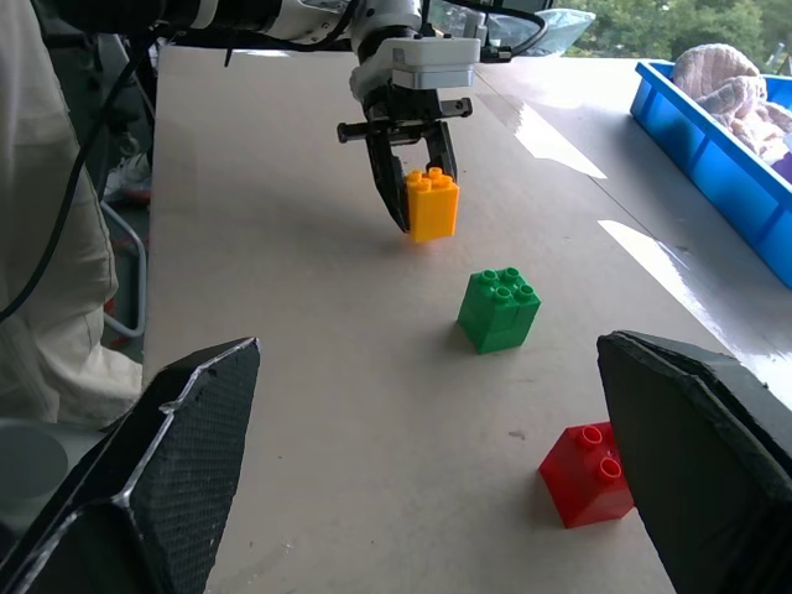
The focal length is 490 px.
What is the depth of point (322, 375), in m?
0.260
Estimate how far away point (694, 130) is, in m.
0.460
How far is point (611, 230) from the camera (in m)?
0.393
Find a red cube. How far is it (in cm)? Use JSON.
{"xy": [588, 473], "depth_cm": 19.8}
